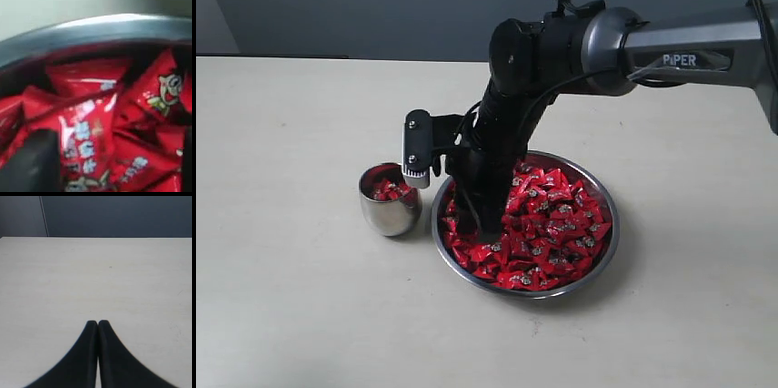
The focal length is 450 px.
- Work out how far the steel bowl seen at (108, 28) is from the camera's viewpoint. Measure in cm.
= 13.3
- Work out how far pixel (62, 180) is from the camera's viewpoint. Measure in cm.
= 13.5
- Work out how far pixel (189, 5) is from the camera's viewpoint. Measure in cm.
= 16.9
- Work out how far pixel (17, 43) is from the camera's viewpoint. Measure in cm.
= 13.3
- Work out how far pixel (19, 48) is from the camera's viewpoint. Measure in cm.
= 13.3
- Work out how far pixel (167, 89) is from the camera's viewpoint. Measure in cm.
= 14.6
